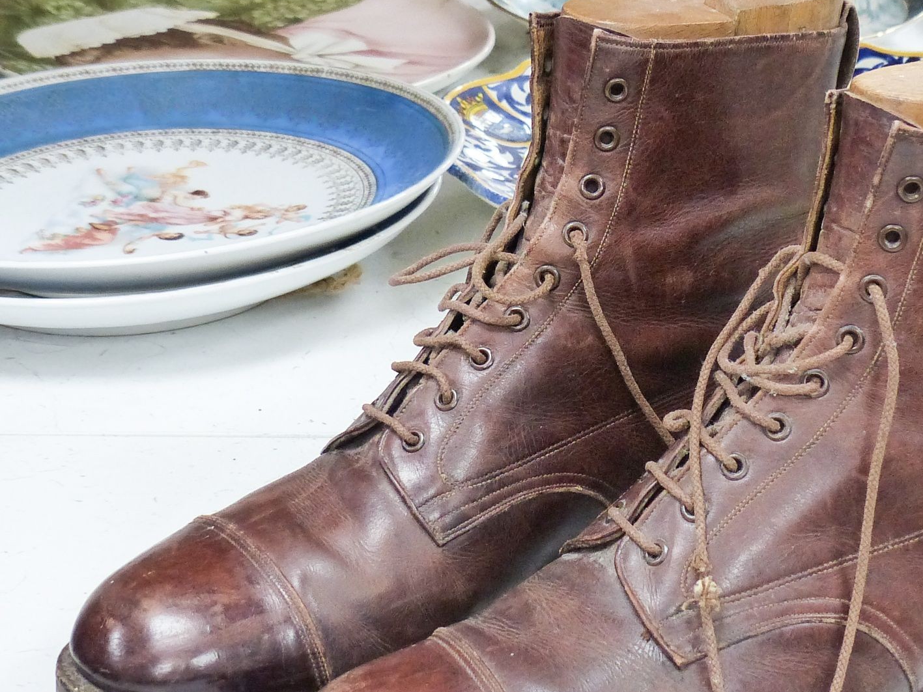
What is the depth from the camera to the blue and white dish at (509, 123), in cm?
111.0
